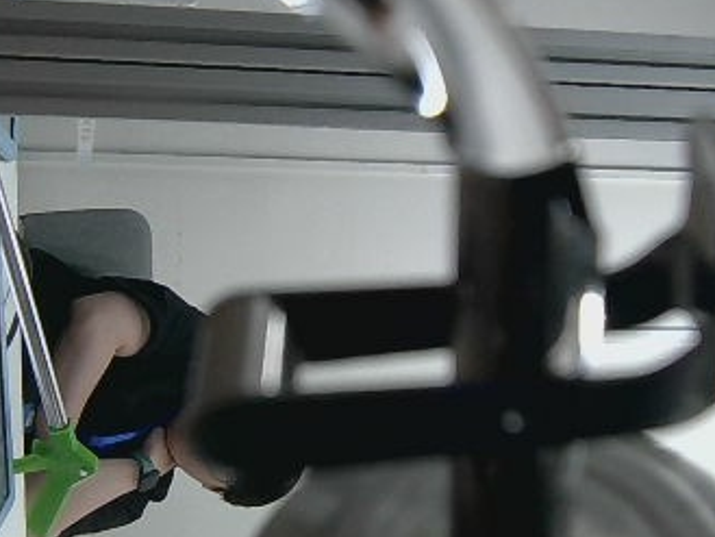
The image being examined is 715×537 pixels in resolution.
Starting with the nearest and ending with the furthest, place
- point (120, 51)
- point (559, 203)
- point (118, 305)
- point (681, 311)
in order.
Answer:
point (559, 203) < point (681, 311) < point (120, 51) < point (118, 305)

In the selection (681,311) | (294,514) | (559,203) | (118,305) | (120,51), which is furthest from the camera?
(118,305)

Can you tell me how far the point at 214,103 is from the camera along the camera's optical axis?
546mm

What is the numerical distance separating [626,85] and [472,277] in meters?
0.465

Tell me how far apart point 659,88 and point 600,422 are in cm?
47.2

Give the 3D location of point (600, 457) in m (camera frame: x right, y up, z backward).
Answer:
(0.046, -0.035, -0.186)

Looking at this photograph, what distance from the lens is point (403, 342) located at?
0.190 metres

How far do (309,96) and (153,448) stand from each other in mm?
1364

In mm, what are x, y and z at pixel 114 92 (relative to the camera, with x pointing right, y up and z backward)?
(-129, 94, -541)

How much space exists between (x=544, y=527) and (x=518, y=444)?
0.050ft

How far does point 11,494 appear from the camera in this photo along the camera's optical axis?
106.6cm

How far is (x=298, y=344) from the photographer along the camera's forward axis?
18.4 centimetres

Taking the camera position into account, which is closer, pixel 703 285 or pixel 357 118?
pixel 703 285

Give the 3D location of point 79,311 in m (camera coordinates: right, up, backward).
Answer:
(-0.456, -0.072, -1.671)

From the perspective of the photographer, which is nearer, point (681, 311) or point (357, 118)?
point (681, 311)

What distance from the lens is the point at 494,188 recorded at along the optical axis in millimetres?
145

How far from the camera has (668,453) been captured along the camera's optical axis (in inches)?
7.57

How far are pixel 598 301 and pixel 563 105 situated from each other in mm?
444

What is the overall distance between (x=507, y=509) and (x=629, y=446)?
0.045 m

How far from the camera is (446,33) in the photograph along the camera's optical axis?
166 mm

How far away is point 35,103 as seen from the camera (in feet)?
1.771

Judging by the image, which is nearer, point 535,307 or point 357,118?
point 535,307

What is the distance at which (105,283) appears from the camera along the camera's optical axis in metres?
1.760
